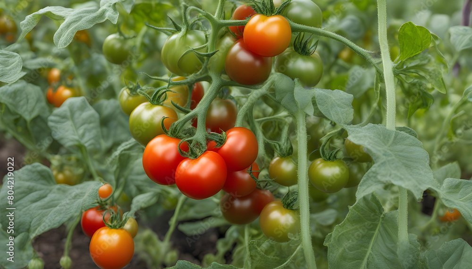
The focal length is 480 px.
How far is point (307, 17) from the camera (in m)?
0.441
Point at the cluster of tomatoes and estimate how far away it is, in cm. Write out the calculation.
Position in the image: (58, 89)
Endpoints: (50, 69), (63, 102)
Span in pixels = sqrt((63 - 50)**2 + (102 - 69)**2) = 35 px
Real span ~ 5.1 cm
Depth = focal length * real span / span in pixels = 480 * 5.1 / 35 = 69.9 cm
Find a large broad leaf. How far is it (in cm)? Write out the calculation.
Position in the image: (393, 160)
Endpoints: (346, 126), (437, 189)
Span in pixels = sqrt((437 - 346)**2 + (189 - 126)**2) = 111 px
Real span ~ 8.5 cm
Depth = focal length * real span / span in pixels = 480 * 8.5 / 111 = 36.8 cm
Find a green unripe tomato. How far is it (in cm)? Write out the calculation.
Position in the image: (300, 67)
Endpoints: (275, 59), (322, 74)
Span in pixels = sqrt((322 - 275)**2 + (74 - 59)**2) = 49 px
Real span ~ 4.7 cm
Depth = focal length * real span / span in pixels = 480 * 4.7 / 49 = 46.0 cm
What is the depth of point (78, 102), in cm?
59.2
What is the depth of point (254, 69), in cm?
42.3
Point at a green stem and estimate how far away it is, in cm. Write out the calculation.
Position in the image: (337, 38)
Endpoints: (289, 20), (384, 69)
Span in pixels = sqrt((384 - 289)**2 + (69 - 20)**2) = 107 px
Real span ~ 9.8 cm
Depth = focal length * real span / span in pixels = 480 * 9.8 / 107 = 44.0 cm
